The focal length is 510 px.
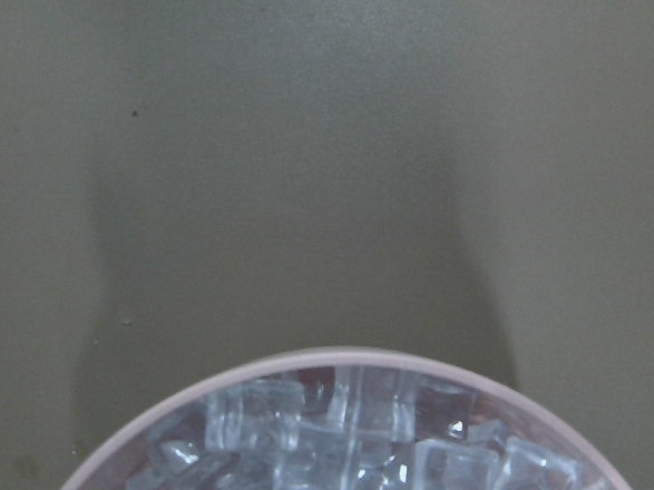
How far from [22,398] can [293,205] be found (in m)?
0.155

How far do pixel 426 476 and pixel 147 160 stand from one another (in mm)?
175

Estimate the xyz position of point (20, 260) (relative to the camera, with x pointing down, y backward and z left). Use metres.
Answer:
(0.007, -0.236, 0.141)

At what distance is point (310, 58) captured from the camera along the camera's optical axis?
233 millimetres

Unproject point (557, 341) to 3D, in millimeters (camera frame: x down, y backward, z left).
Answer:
(45, -243, -108)

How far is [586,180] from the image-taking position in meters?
0.239

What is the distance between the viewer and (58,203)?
0.235m

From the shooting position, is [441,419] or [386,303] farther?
[386,303]

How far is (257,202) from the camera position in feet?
0.776

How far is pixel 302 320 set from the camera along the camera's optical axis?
240 millimetres

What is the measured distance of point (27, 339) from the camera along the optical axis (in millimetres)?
238

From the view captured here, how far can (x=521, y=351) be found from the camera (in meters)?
0.243

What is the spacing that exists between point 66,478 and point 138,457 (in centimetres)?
10.7

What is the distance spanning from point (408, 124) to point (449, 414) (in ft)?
0.419

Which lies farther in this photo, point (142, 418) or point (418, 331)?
point (418, 331)

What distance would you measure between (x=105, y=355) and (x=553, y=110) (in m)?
0.236

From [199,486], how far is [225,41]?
7.26 inches

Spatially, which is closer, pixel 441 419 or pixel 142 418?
pixel 142 418

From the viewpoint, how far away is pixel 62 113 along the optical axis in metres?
0.233

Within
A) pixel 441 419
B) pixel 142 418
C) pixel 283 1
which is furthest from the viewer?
pixel 283 1

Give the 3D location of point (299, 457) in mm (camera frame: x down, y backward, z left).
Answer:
(70, -171, 9)

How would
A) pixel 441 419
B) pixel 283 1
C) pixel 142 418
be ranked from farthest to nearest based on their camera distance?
pixel 283 1, pixel 441 419, pixel 142 418

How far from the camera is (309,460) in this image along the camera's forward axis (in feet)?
0.566
